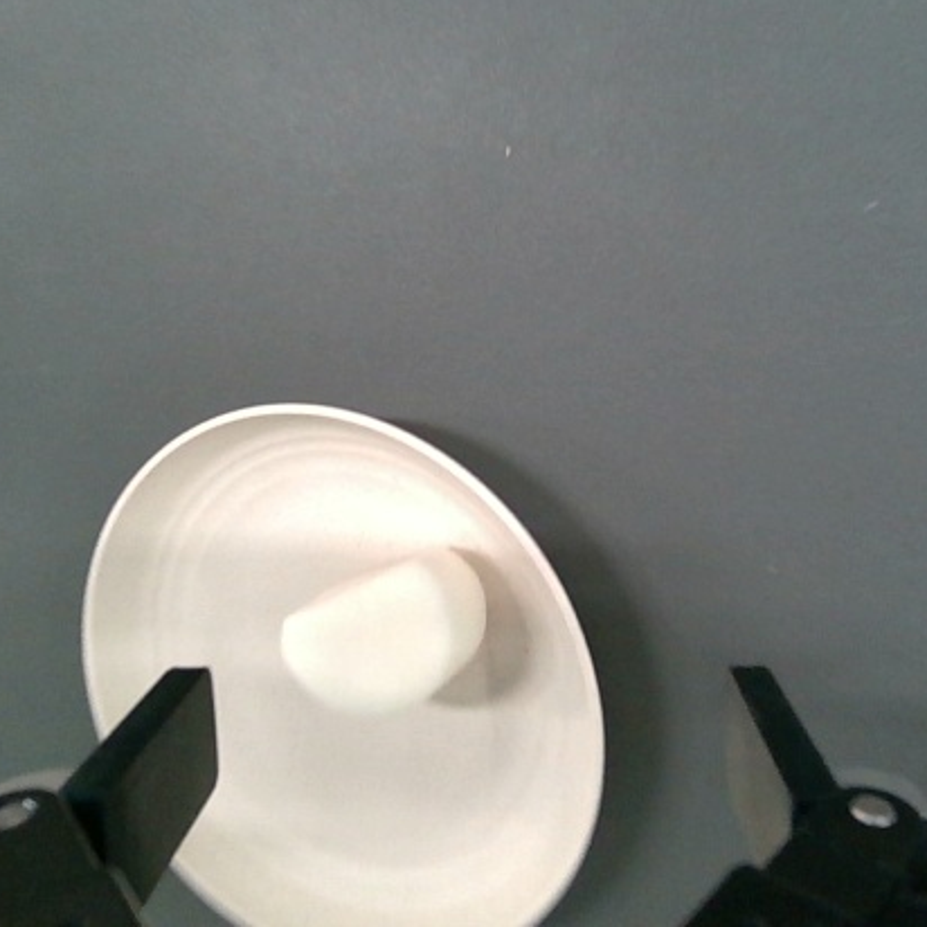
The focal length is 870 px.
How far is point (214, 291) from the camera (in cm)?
30.9
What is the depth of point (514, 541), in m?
0.266
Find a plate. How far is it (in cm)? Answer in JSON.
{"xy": [226, 534], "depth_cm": 31.3}
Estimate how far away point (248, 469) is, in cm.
30.5
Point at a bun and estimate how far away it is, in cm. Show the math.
Position in the image: (388, 628)
Edges: (295, 680), (484, 599)
Size in pixels = sqrt((484 - 295)**2 + (680 - 599)**2) = 206 px
Actual size ~ 6.5 cm
Distance from the camera = focal length * actual size / size in pixels = 870 * 6.5 / 206 = 27.5 cm
